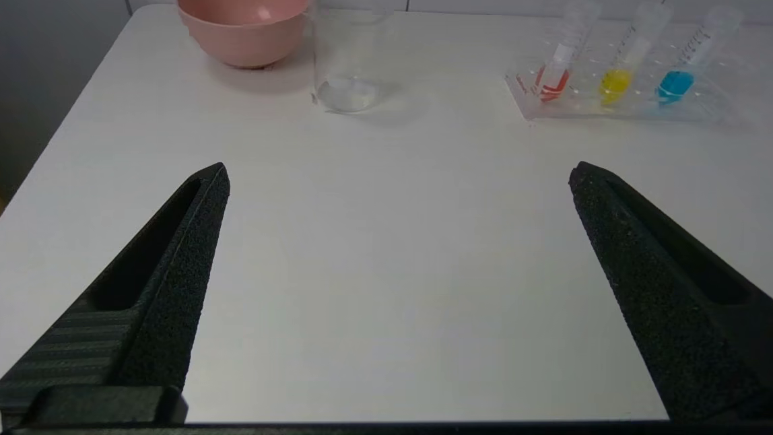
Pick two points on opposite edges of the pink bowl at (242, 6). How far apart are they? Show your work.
True size ≈ 12.7 cm
Opposite edges: (181, 19), (304, 19)
Size in the image = 304 − 181 = 123 px
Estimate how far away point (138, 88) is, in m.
0.474
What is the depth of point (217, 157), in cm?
41.3
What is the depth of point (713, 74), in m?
0.556
